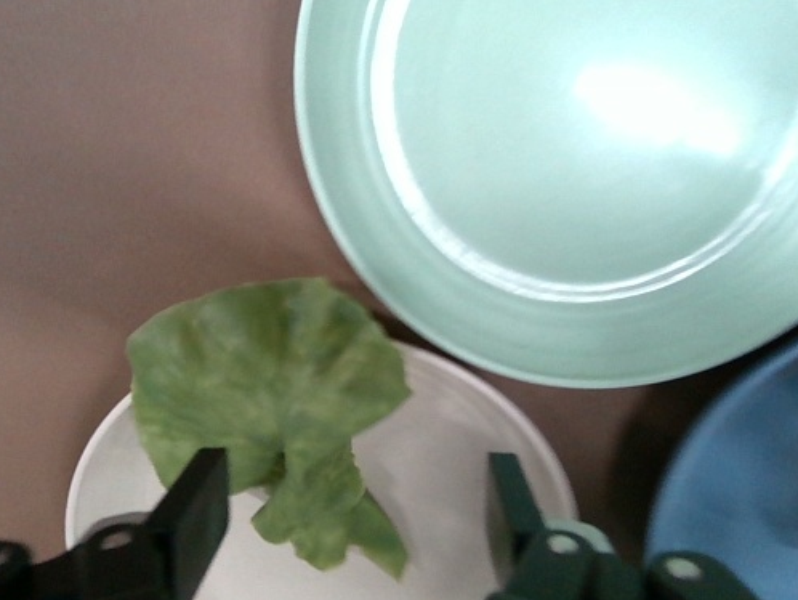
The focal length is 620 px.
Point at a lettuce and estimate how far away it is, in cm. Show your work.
Position in the image: (268, 371)
Edges: (137, 424), (364, 428)
Apparent span = √((364 - 137)² + (428 - 424)²) = 227 px
Physical span ≈ 7.8 cm
Depth = focal length × physical span / apparent span = 620 × 7.8 / 227 = 21.3 cm
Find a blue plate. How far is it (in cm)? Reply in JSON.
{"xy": [763, 488], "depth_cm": 25.4}
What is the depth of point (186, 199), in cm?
22.5
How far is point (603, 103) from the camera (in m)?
0.208
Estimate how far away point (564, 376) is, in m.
0.215
